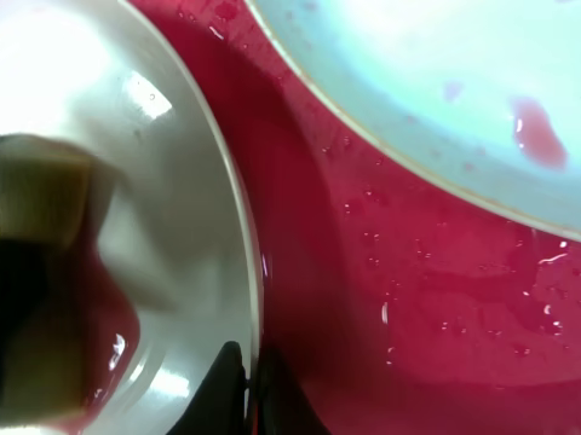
Is distance camera to the smeared turquoise plate at 472,83 smaller than 6cm? True or false? Answer: False.
Is distance camera to the spot at 35,185 smaller than 4cm? True or false? Answer: False.
Is distance camera to the spot at 258,96 smaller than 4cm? True or false? Answer: False.
Is distance camera to the spot at 127,270 smaller than 20cm? True or false? Answer: True.
